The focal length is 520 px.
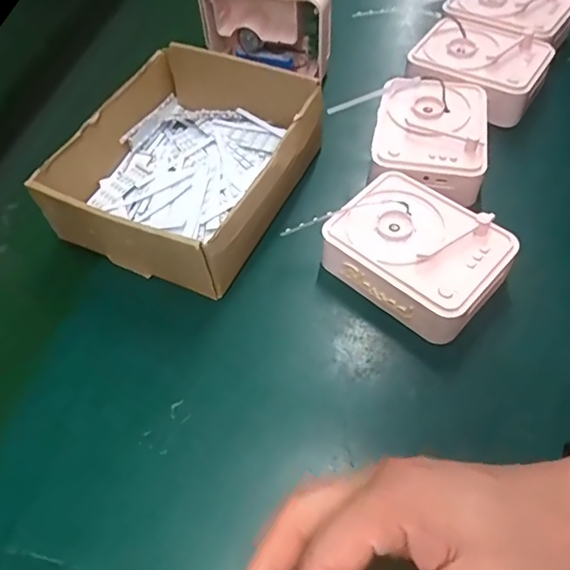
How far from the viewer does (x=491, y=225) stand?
0.389m

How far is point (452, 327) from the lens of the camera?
361 millimetres

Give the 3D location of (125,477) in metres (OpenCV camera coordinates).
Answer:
(-0.106, 0.128, 0.342)

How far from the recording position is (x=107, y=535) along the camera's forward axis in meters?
0.321

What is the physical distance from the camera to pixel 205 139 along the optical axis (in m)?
0.502

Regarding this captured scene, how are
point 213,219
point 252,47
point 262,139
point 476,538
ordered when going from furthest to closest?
point 252,47 > point 262,139 > point 213,219 > point 476,538

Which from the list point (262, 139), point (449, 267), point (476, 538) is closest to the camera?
point (476, 538)

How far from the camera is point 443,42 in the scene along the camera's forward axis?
1.777ft

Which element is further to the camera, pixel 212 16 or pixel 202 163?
pixel 212 16

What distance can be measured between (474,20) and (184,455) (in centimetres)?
51.8

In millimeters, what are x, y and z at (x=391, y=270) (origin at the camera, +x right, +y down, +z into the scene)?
(77, -11, 375)

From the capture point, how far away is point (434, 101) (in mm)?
478

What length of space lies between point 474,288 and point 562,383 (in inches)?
3.57

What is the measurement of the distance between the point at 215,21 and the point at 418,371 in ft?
1.365

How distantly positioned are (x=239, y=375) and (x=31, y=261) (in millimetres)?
223

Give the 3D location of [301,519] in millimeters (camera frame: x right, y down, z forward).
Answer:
(7, 106, 233)

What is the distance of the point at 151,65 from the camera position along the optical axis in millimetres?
501

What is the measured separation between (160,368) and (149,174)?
0.196m

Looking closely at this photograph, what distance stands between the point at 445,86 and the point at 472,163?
0.335 feet

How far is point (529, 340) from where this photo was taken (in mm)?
383

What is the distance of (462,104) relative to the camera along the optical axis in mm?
477

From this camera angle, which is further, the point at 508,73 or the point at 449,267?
the point at 508,73

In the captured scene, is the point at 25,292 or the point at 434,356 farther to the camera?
the point at 25,292
